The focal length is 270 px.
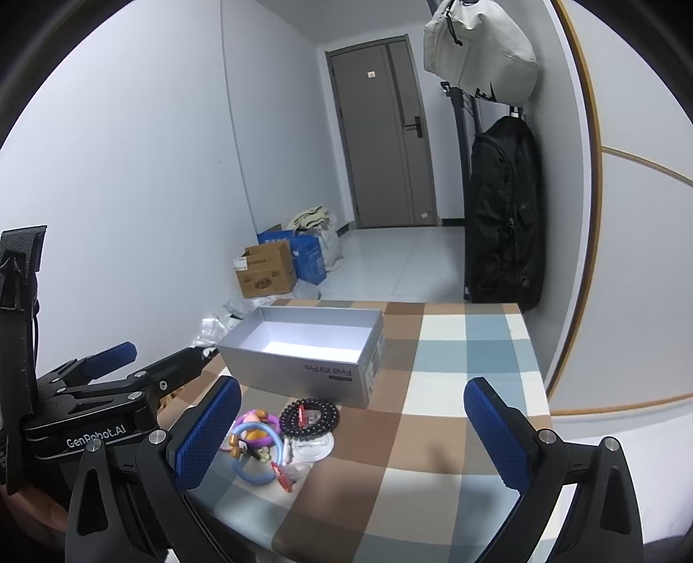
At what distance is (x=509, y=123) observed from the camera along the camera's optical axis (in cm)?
39.0

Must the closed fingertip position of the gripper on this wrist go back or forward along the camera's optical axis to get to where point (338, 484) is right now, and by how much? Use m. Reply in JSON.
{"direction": "forward", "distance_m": 0.053}

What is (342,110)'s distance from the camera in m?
2.125

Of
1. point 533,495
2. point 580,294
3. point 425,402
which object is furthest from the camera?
point 580,294

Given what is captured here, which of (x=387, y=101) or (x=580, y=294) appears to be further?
(x=387, y=101)

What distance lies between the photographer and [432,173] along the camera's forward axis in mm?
2183

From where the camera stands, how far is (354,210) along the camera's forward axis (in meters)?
2.618

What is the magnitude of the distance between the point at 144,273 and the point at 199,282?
0.296 m

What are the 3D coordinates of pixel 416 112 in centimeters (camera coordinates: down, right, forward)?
(-170.5, 57.1, 193.0)

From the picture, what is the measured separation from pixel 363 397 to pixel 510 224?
414 millimetres

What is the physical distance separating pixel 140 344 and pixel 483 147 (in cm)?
124.8

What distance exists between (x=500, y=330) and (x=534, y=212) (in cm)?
27.0

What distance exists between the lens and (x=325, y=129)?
2115 mm

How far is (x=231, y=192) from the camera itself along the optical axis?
121.2cm

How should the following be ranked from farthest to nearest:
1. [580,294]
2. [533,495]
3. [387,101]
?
1. [387,101]
2. [580,294]
3. [533,495]

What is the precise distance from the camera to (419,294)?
132.0cm

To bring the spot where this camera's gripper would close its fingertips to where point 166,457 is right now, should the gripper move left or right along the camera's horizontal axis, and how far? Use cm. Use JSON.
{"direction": "left", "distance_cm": 5.5}

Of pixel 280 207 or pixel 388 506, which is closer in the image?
pixel 388 506

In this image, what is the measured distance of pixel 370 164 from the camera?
7.677 ft

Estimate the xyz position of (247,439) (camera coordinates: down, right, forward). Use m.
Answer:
(0.130, -0.100, 0.212)

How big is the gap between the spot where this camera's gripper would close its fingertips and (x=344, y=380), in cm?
12.0

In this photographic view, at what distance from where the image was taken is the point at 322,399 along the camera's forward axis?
0.268 m

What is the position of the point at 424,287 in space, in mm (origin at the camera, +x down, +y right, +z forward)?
(-69, 373, 1374)

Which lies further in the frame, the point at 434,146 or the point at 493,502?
the point at 434,146

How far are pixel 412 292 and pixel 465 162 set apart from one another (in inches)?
27.67

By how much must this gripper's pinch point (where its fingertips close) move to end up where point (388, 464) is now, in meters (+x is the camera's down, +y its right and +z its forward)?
(0.101, 0.028, 0.065)

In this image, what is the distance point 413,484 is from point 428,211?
2524 mm
